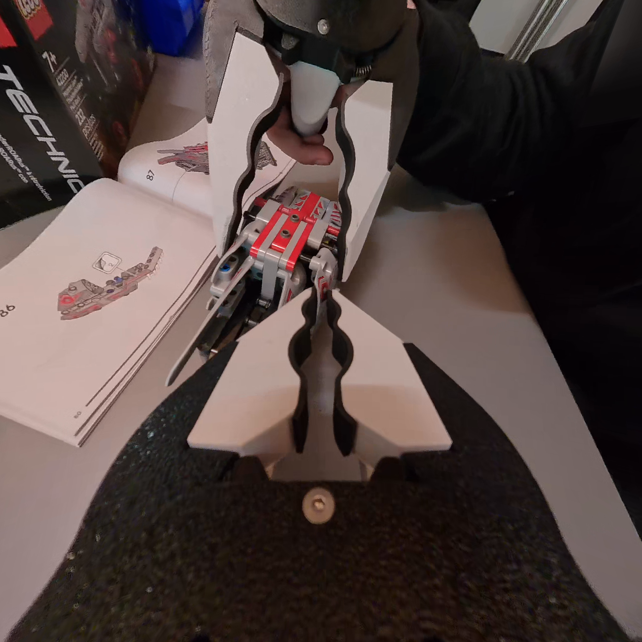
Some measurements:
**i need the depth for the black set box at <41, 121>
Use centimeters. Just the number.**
19.2

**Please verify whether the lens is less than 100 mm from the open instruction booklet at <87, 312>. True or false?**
false

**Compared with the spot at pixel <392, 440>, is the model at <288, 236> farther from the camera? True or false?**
true

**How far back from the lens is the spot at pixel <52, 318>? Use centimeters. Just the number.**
19.1

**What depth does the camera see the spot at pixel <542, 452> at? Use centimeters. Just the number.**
21.7

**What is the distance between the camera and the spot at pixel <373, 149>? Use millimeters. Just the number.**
142

